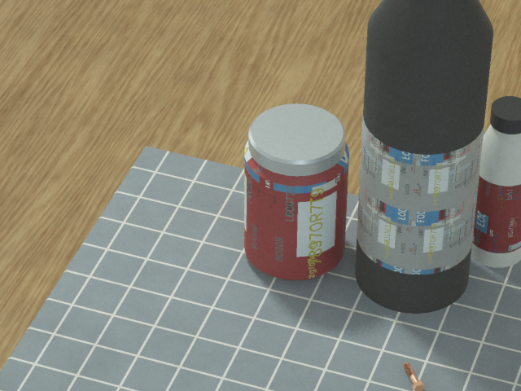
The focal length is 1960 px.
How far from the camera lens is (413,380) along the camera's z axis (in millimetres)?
1425

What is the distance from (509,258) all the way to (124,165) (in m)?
1.205

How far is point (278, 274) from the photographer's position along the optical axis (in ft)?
4.938

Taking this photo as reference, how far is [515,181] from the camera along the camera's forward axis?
1.471 meters

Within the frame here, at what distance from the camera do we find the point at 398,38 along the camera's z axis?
4.397ft

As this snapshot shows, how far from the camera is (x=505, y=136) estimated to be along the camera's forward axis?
145.5 centimetres

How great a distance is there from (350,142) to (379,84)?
133.6 centimetres

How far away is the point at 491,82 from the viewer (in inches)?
110.67

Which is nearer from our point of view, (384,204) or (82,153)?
(384,204)

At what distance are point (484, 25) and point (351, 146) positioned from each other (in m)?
1.346

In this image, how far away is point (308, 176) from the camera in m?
1.446

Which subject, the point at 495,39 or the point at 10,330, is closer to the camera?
the point at 10,330

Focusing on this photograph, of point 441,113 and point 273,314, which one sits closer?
point 441,113

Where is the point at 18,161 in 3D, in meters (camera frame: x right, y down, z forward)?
(-0.330, -0.046, 2.668)

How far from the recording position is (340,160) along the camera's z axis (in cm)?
146.2

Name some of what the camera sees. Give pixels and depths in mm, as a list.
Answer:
- bolt (413,378): 1425 mm

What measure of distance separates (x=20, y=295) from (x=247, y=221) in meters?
1.015

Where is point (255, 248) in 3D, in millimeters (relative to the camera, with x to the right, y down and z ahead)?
(-4, 41, 1504)
